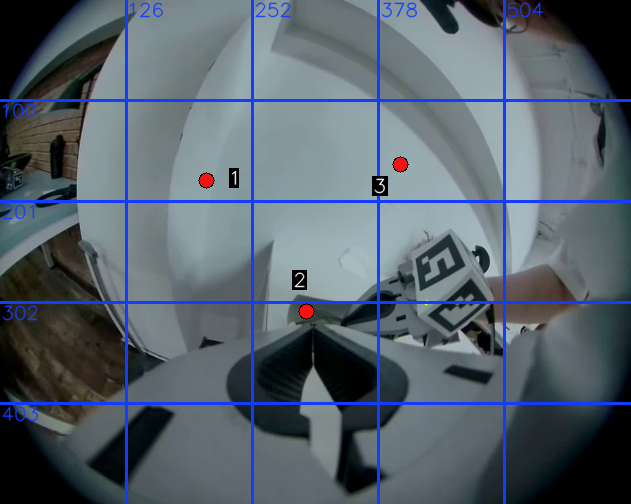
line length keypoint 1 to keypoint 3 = 0.613 meters
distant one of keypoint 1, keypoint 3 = Keypoint 3
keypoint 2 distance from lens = 0.221 meters
